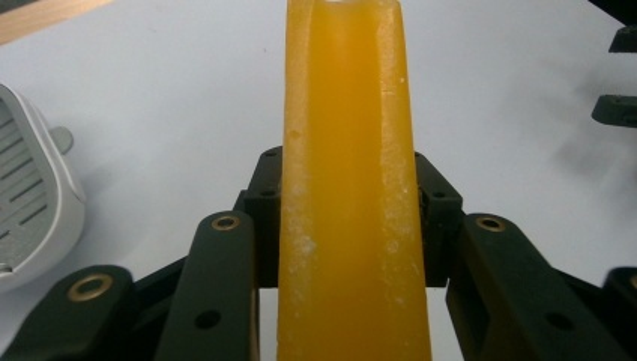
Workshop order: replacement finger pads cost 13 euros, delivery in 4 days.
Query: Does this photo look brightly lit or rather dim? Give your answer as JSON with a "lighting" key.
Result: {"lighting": "rather dim"}
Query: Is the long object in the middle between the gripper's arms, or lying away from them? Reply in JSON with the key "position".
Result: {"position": "between the gripper's arms"}
Query: Is it the case that the spot at (469, 345) lies farther from the camera than the spot at (170, 33)? True or false?
Result: false
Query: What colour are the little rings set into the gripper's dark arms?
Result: The little rings are a brassy gold colour.
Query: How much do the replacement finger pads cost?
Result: 13 euros
Query: How much is the distance from the spot at (470, 285) to the spot at (346, 187)?
Result: 3.6 centimetres
Query: What is the distance between the camera and the spot at (346, 187)?
Result: 7.6 centimetres
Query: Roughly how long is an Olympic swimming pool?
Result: An Olympic swimming pool is 50 metres long.
